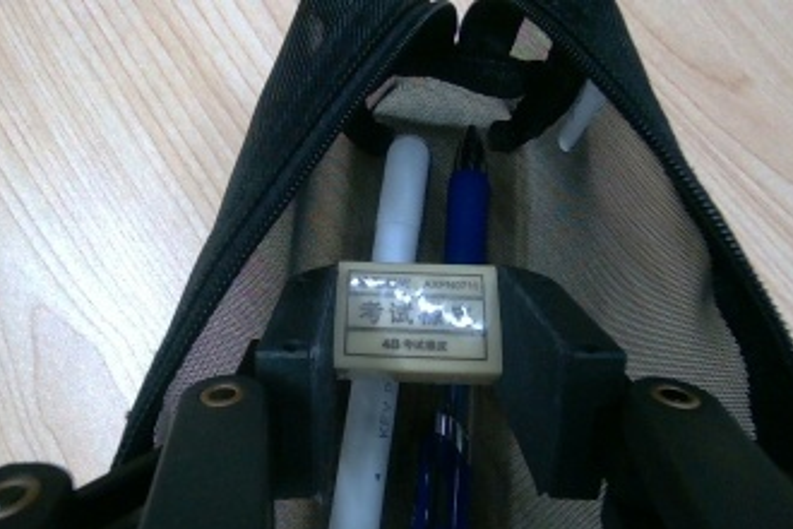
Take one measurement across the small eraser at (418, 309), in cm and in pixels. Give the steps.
True size ≈ 2.2 cm
Edges: (417, 380), (419, 264)
Apparent size = √((419 − 417)² + (380 − 264)²) = 116 px
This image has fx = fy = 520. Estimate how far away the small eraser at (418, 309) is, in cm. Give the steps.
Distance from the camera = focal length × true size ÷ apparent size = 520 × 2.2 ÷ 116 = 9.9 cm
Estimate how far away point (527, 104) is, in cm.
14.3
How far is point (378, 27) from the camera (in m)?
0.10
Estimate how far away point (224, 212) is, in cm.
8.8
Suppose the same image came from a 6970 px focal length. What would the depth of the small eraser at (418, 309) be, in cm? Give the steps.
Distance from the camera = focal length × true size ÷ apparent size = 6970 × 2.2 ÷ 116 = 132.2 cm
